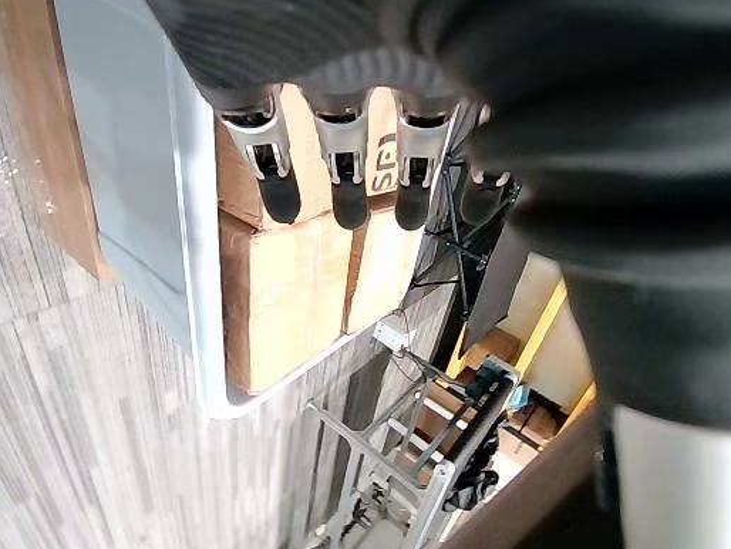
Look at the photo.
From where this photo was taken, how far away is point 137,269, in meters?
approximately 0.490 m
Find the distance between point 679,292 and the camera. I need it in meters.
approximately 0.050 m
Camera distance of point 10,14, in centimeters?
approximately 48.4 cm
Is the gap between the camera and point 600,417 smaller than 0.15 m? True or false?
true
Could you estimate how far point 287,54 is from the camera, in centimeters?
approximately 8.3 cm
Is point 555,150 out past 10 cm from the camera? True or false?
false
